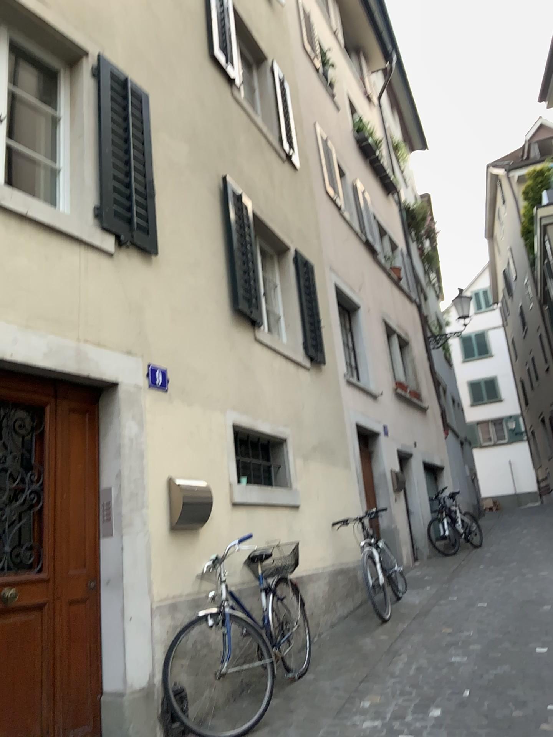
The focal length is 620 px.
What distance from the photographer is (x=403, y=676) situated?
4.17m

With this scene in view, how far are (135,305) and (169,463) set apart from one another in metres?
1.08

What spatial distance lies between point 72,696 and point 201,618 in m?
0.82

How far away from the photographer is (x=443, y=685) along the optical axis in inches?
155

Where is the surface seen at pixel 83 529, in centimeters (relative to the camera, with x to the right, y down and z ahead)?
(-112, 94, 356)

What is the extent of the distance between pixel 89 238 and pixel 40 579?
199cm

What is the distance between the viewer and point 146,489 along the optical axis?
12.5 feet

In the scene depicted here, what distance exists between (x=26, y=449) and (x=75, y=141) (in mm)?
2109

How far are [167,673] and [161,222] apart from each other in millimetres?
3021

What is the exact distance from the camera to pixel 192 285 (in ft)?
16.0

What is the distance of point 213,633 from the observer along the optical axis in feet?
12.7

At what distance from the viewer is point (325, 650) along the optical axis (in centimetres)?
497

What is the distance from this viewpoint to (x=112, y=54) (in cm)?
448

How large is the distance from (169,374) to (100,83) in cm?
208

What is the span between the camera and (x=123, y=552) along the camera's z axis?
3.56 m

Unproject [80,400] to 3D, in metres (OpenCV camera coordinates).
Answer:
(-1.20, 0.21, 3.76)

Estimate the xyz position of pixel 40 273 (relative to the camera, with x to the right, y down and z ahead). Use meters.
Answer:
(-1.33, -0.52, 3.47)

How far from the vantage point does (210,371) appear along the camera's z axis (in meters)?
4.86
